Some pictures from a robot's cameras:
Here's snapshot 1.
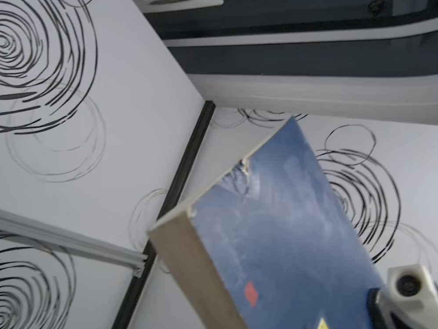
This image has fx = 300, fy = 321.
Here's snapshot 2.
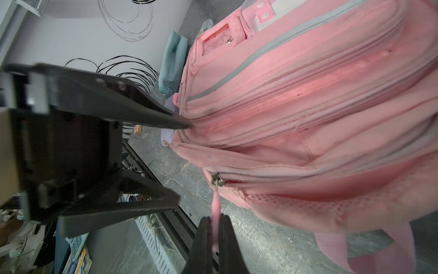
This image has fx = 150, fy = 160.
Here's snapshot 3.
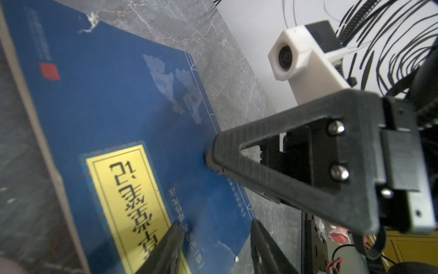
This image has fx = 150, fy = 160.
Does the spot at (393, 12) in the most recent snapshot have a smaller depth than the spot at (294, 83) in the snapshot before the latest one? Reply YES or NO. NO
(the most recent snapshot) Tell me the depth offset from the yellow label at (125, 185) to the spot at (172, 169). 0.025 m
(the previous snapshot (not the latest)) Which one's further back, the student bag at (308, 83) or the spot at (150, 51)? The spot at (150, 51)
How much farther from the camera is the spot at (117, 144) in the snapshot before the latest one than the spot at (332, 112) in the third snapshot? 0.076 m
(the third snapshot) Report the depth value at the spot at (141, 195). 0.092 m
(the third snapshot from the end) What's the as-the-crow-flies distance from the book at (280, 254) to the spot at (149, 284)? 0.825 m
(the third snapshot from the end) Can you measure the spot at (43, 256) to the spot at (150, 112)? 0.412 m
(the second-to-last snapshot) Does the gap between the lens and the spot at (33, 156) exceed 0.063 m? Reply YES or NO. YES
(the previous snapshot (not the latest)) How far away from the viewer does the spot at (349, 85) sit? 0.115 m
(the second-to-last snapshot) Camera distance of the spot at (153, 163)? 0.483 m
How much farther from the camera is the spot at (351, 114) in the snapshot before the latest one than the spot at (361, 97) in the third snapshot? 0.032 m
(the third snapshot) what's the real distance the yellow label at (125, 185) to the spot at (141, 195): 0.011 m
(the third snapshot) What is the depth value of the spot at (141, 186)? 0.093 m
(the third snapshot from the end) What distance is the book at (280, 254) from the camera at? 0.124 m
